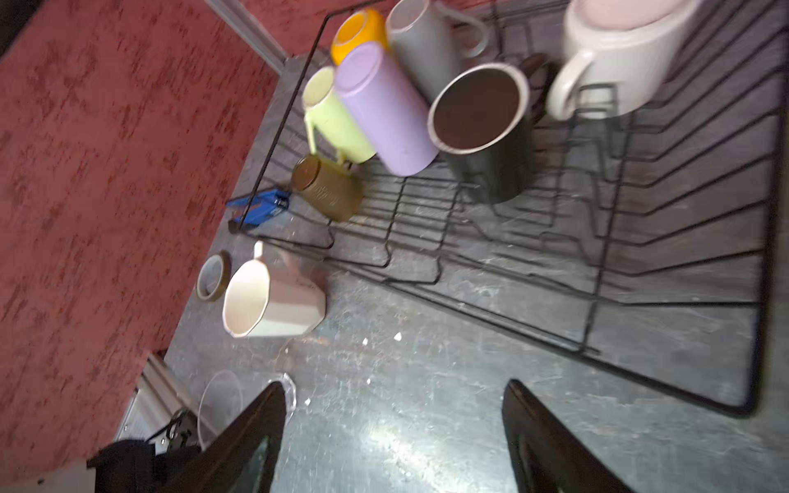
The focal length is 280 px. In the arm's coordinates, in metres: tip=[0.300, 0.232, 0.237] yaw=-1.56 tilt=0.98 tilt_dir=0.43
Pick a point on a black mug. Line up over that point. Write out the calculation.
Black mug: at (481, 118)
Spot straight below the gripper: (503, 374)
Error right in the picture ≈ 0.033 m, ignoring height (the point only appears left of the landing spot because of the viewpoint)
Error up in the picture ≈ 0.180 m
Picture right, in the arm's axes = (cos(yaw), sin(yaw)) = (cos(-1.56), sin(-1.56)) = (0.011, -1.000)
Picture up, in the arm's axes = (-sin(yaw), cos(yaw)) = (1.000, 0.011)
Move = error right · picture right + error up · picture up = 0.033 · (0.011, -1.000) + 0.180 · (1.000, 0.011) = (0.180, -0.031) m
Goal = tip + move = (0.300, 0.232) + (0.180, -0.031) = (0.480, 0.201) m
Length of the move = √(0.180² + (-0.031)²) = 0.183 m
Already lined up (within 0.02 m)? 0.183 ≥ 0.02, so no
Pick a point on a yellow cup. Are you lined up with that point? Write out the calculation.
Yellow cup: at (363, 28)
Spot straight below the gripper: (503, 374)
Error right in the picture ≈ -0.085 m
Error up in the picture ≈ 0.369 m
Picture right, in the arm's axes = (cos(yaw), sin(yaw)) = (cos(-1.56), sin(-1.56)) = (0.011, -1.000)
Picture up, in the arm's axes = (-sin(yaw), cos(yaw)) = (1.000, 0.011)
Move = error right · picture right + error up · picture up = -0.085 · (0.011, -1.000) + 0.369 · (1.000, 0.011) = (0.368, 0.089) m
Goal = tip + move = (0.300, 0.232) + (0.368, 0.089) = (0.668, 0.321) m
Length of the move = √(0.368² + 0.089²) = 0.379 m
Lined up (within 0.02 m)? 0.379 ≥ 0.02, so no
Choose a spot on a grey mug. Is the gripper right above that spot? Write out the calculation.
Grey mug: at (428, 55)
Spot straight below the gripper: (503, 374)
Error right in the picture ≈ -0.014 m
Error up in the picture ≈ 0.309 m
Picture right, in the arm's axes = (cos(yaw), sin(yaw)) = (cos(-1.56), sin(-1.56)) = (0.011, -1.000)
Picture up, in the arm's axes = (-sin(yaw), cos(yaw)) = (1.000, 0.011)
Move = error right · picture right + error up · picture up = -0.014 · (0.011, -1.000) + 0.309 · (1.000, 0.011) = (0.309, 0.017) m
Goal = tip + move = (0.300, 0.232) + (0.309, 0.017) = (0.609, 0.249) m
Length of the move = √(0.309² + 0.017²) = 0.309 m
Lined up (within 0.02 m)? 0.309 ≥ 0.02, so no
